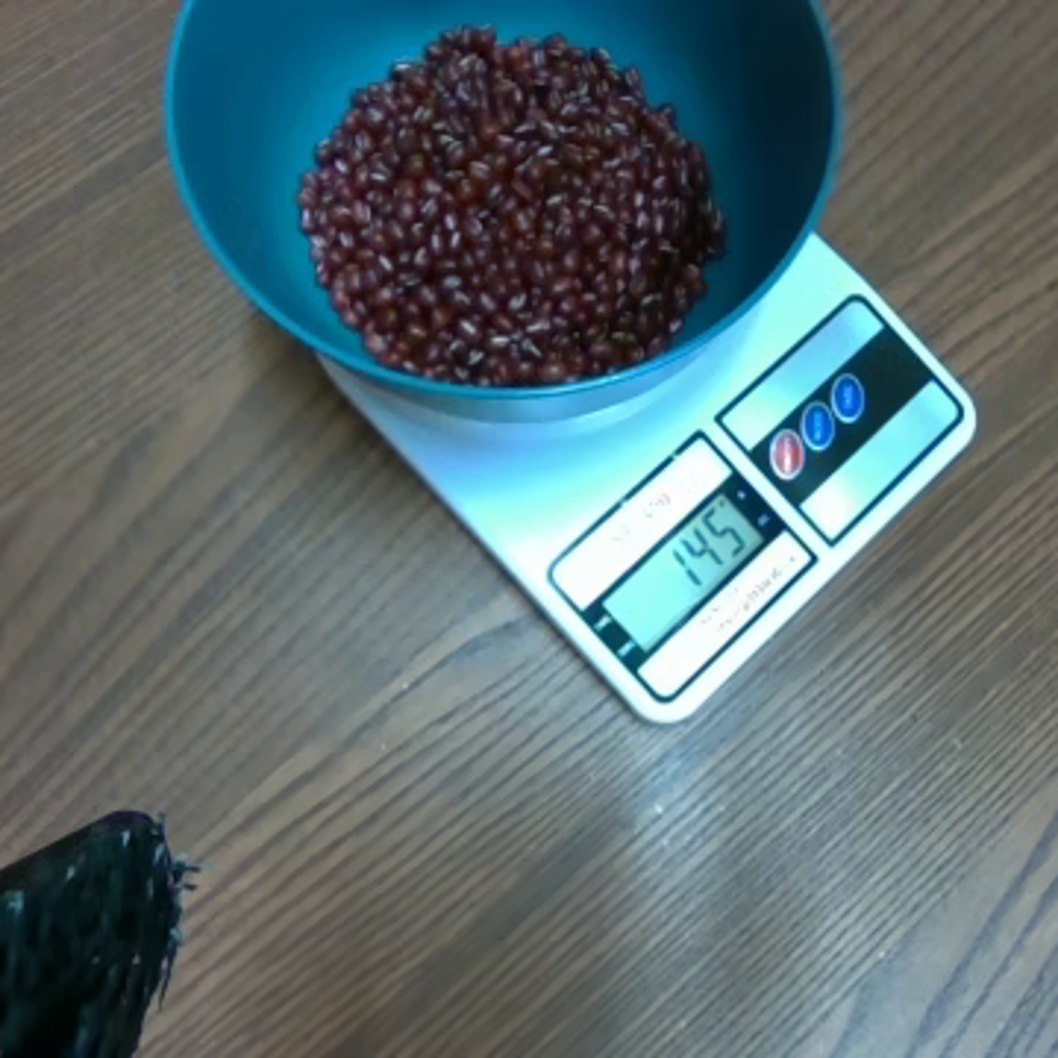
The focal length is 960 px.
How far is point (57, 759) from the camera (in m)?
0.28
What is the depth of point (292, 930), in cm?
27.8
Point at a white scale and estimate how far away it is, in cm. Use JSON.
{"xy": [674, 512], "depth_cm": 29.7}
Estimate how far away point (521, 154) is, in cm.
28.0
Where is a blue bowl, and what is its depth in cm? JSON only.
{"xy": [274, 57], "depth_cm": 26.5}
